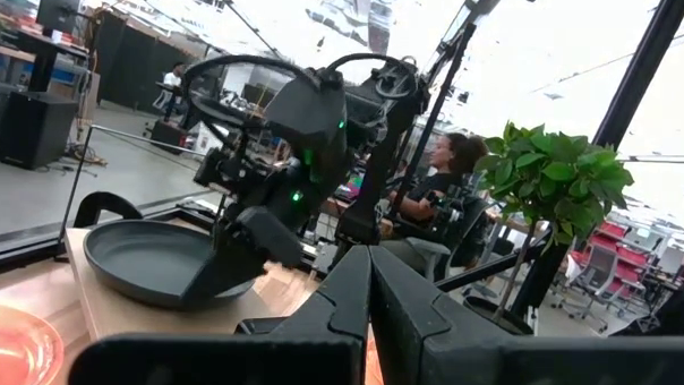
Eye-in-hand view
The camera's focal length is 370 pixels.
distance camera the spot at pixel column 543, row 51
3.98 m
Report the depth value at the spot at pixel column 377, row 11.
4.47 m
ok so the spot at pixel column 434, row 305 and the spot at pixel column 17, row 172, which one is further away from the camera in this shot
the spot at pixel column 17, row 172
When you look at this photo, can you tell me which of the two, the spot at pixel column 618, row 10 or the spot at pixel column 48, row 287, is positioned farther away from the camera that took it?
the spot at pixel column 618, row 10
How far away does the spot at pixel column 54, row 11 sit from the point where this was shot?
3.40 m
